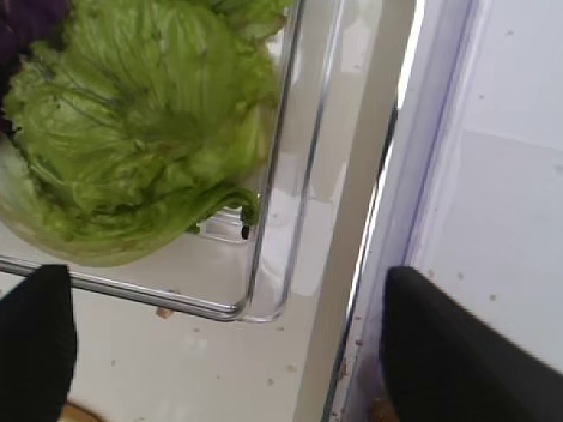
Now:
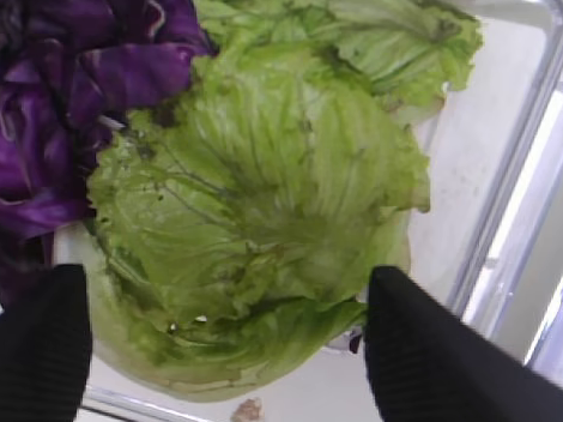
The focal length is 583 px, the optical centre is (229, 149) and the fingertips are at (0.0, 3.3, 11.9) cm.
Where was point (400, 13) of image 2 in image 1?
out of view
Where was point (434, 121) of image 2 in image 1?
[282, 37]
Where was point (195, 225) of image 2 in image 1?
[90, 128]
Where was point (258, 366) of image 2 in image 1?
[147, 236]
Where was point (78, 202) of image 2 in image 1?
out of view
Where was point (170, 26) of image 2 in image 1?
out of view
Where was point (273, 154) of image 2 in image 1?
[135, 60]
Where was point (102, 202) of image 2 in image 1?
[13, 113]
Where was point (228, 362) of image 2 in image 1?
[123, 236]
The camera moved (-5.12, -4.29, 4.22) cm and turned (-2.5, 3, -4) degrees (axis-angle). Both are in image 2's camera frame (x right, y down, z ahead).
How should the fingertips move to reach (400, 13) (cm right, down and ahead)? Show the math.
Same point in image 1: out of view, so can't triangulate
Depth ≈ 15.7 cm
Right of the camera = (x - centre x) × depth / focal length = (400 - 229) × 15.7 / 583 = 4.6 cm
Down from the camera = (y - centre y) × depth / focal length = (13 - 149) × 15.7 / 583 = -3.7 cm
Offset = (right, down, depth) - fingertips = (4.6, -3.7, 15.7) - (0.0, 3.3, 11.9) = (4.6, -7.0, 3.8) cm
If I closed now, would that point be between the fingertips? no
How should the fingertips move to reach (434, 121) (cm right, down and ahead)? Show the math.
Same point in image 1: (282, 37)
Lens distortion: small
Corrected for the turn = (282, 37) rotated by (2.5, -3, 4) degrees = (260, 14)
Disparity in x = 260 - 434 = -174 px
Pixels from centre = 260 - 229 = 31 px
Depth = (focal length × move right - pixels from centre × move ahead) / disparity = (583 × (-5.12) - 31 × 4.22) / (-174) = (-2984.96 - 130.82) / (-174) = -3115.78 / (-174) = 17.9 cm
Right of the camera = (x - centre x) × depth / focal length = (434 - 229) × 17.9 / 583 = 6.3 cm
Down from the camera = (y - centre y) × depth / focal length = (121 - 149) × 17.9 / 583 = -0.9 cm
Offset = (right, down, depth) - fingertips = (6.3, -0.9, 17.9) - (0.0, 3.3, 11.9) = (6.3, -4.2, 6.0) cm
If I closed now, would that point be between the fingertips? no
